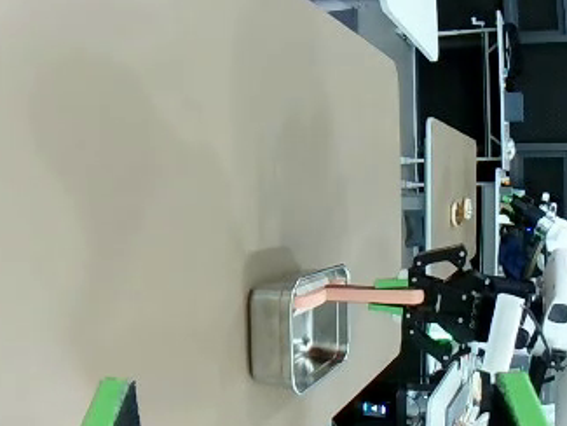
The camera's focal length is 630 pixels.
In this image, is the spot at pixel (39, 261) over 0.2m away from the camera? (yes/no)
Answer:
Yes
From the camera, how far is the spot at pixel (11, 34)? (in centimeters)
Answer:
36.8cm
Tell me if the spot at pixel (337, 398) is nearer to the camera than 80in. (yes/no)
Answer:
Yes
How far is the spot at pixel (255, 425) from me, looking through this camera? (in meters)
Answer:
0.671m
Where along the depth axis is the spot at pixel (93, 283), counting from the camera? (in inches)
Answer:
17.5in
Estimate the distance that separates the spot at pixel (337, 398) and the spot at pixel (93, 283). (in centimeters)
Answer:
56.1cm
